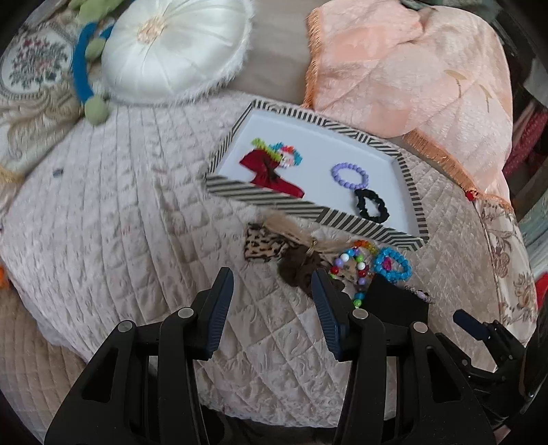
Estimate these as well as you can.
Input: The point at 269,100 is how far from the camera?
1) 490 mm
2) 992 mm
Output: 1) 490 mm
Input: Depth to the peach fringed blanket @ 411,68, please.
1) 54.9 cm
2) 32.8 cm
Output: 2) 32.8 cm
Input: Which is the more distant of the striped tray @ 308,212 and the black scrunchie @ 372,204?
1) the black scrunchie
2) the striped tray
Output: 1) the black scrunchie
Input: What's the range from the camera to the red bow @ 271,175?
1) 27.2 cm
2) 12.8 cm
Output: 1) 27.2 cm
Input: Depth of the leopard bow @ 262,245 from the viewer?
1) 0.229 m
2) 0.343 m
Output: 1) 0.229 m
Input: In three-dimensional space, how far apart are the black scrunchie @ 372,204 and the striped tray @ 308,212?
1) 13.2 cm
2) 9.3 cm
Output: 1) 13.2 cm
